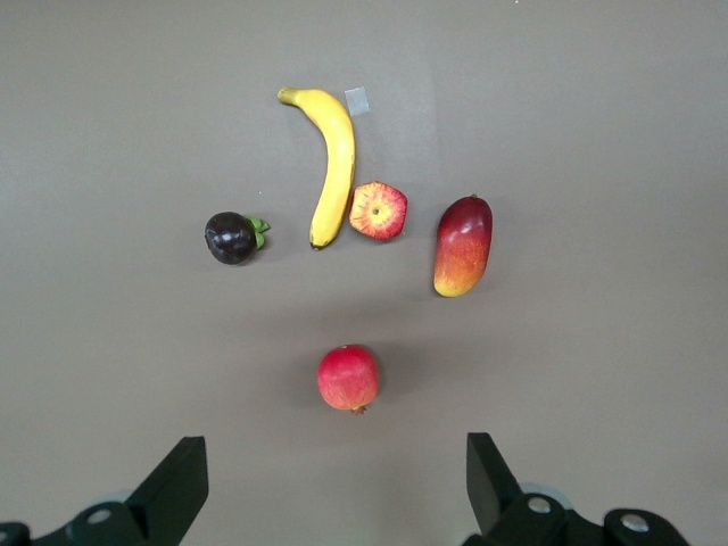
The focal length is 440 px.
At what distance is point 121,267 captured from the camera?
567mm

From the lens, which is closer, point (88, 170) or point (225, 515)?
point (88, 170)

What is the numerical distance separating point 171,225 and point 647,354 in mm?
646

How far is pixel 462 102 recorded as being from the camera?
52.7 centimetres

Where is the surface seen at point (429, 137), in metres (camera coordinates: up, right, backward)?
(0.171, 0.075, -0.535)

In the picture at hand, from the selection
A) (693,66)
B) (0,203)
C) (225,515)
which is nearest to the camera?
(693,66)

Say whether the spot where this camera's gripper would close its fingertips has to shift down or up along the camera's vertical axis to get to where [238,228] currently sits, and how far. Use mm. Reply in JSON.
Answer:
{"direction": "up", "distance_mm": 120}

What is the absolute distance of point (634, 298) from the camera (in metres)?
0.569

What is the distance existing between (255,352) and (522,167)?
0.416 m

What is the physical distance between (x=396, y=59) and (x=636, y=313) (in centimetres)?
44.4

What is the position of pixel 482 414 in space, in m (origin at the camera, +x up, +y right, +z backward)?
(-0.187, 0.158, -0.601)

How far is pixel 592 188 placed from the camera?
1.786 feet

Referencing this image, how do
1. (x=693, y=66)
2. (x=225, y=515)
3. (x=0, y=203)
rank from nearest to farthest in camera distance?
(x=693, y=66) < (x=0, y=203) < (x=225, y=515)

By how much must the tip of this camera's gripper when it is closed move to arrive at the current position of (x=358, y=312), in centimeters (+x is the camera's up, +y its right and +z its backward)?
(1.8, -0.1, -41.2)

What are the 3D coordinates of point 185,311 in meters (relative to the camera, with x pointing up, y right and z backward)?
(-0.044, -0.238, -0.577)

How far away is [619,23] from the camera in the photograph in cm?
51.0

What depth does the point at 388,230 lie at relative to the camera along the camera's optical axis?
0.499 meters

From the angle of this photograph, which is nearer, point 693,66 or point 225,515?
point 693,66

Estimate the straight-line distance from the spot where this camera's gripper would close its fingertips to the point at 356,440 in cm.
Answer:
47.5

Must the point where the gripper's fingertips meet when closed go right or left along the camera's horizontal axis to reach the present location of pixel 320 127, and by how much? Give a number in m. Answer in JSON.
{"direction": "left", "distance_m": 0.044}

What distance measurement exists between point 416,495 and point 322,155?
19.09 inches

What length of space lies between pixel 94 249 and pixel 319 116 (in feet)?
1.101

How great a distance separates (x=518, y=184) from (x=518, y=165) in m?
0.023

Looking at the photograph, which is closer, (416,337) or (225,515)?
(416,337)

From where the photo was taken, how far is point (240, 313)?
0.577m

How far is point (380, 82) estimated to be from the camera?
0.524m

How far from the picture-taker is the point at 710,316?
0.573m
